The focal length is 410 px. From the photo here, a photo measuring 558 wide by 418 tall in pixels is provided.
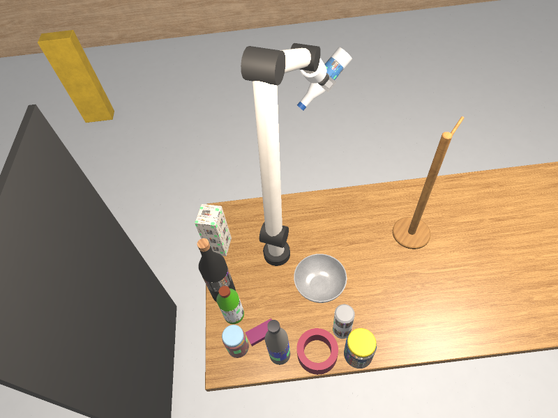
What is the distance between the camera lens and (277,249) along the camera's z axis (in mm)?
1270

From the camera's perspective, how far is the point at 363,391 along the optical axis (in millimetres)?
1901

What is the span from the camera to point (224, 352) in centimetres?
116.8

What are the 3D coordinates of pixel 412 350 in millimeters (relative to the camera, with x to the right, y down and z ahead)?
(374, 398, 1136)

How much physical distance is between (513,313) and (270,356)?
71.4 centimetres

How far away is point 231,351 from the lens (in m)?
1.10

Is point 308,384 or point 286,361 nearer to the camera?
point 286,361

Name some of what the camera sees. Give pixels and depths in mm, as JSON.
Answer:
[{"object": "block", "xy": [257, 333], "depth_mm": 1174}, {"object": "jar", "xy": [235, 341], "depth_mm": 1076}, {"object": "bottle", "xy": [277, 343], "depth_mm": 1011}]

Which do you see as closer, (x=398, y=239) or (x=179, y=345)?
(x=398, y=239)

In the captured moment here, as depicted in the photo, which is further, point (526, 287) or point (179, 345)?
point (179, 345)

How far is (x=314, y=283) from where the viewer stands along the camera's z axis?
127.2 cm

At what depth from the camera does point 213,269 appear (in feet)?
3.59

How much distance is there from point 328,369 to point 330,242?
16.48 inches

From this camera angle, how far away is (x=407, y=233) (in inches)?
52.90

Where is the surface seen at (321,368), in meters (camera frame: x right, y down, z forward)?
(0.114, 0.426, 1.079)

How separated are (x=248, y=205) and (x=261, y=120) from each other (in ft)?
1.99

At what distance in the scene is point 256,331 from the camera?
3.866 feet

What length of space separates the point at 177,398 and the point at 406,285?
130.3cm
